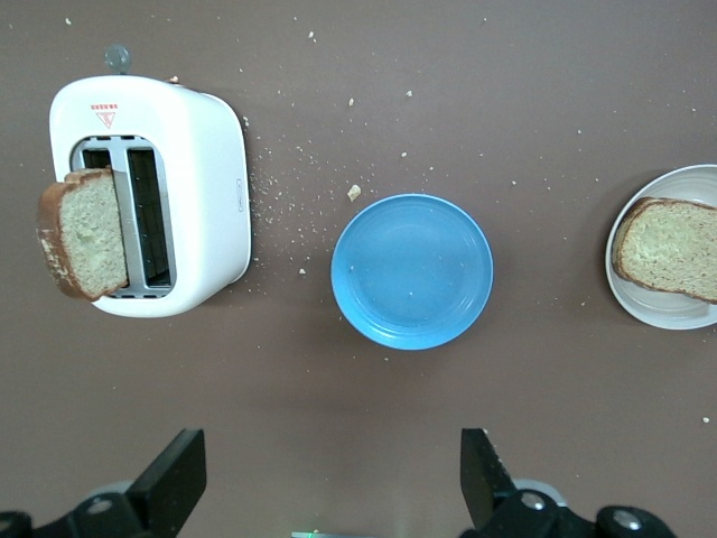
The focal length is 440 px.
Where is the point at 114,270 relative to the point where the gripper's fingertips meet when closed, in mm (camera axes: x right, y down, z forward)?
(-216, -65, 230)

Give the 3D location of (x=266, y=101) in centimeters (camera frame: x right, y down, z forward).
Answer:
(-11.5, -20.5, 51.5)

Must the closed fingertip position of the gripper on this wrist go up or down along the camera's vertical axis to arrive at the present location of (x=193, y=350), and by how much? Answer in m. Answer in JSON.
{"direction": "down", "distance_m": 0.044}

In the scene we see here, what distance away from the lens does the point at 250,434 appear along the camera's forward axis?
633mm

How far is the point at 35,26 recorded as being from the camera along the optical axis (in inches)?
20.01

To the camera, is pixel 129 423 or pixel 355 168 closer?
pixel 355 168

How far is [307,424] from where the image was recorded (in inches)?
24.52

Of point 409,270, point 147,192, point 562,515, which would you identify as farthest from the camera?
point 409,270

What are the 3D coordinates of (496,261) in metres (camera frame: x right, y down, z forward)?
(0.170, -0.016, 0.549)

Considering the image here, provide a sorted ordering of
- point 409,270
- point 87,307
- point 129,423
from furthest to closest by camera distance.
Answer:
1. point 129,423
2. point 87,307
3. point 409,270

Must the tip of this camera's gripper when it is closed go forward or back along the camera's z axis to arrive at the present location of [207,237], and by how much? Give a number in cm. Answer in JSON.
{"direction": "forward", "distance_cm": 25.5}

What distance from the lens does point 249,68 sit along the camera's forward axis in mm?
507

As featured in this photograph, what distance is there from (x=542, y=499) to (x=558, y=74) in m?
0.51

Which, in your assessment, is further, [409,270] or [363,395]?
[363,395]

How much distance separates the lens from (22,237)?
575mm

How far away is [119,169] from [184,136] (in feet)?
0.22

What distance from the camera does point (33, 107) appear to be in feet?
1.74

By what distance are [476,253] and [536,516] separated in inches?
17.93

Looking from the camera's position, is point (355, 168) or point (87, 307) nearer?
point (355, 168)

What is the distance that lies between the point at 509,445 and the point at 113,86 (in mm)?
633

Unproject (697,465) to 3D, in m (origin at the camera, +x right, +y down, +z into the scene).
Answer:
(0.469, 0.268, 0.604)

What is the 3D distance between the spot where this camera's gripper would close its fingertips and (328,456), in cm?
51.5

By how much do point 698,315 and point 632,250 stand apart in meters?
0.13

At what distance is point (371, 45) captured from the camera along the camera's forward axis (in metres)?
0.49

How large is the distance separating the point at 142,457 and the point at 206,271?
40.5cm

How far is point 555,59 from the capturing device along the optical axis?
48.7 centimetres

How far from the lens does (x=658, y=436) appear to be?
59.6 cm
